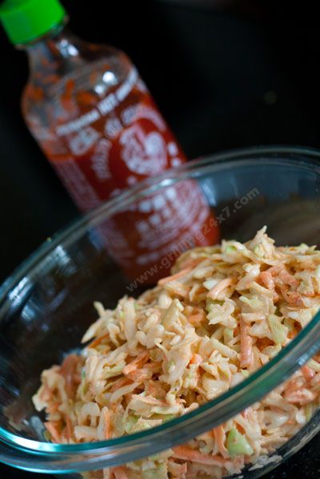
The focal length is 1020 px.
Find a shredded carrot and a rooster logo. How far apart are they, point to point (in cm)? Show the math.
Shredded carrot: at (196, 456), depth: about 45.0 cm
Rooster logo: at (143, 151), depth: about 62.8 cm
Offset across the image: about 15.3 cm
Depth offset = 62.8 - 45.0 = 17.8 cm
Straight-line distance = sqrt(offset across the image^2 + depth offset^2) = sqrt(15.3^2 + 17.8^2) = 23.5 cm
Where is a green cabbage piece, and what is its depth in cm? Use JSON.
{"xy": [278, 329], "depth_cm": 46.3}
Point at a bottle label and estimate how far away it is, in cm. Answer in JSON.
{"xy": [123, 164], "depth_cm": 62.5}
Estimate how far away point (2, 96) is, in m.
0.801
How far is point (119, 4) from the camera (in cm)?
82.1
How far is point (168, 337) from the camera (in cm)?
47.7
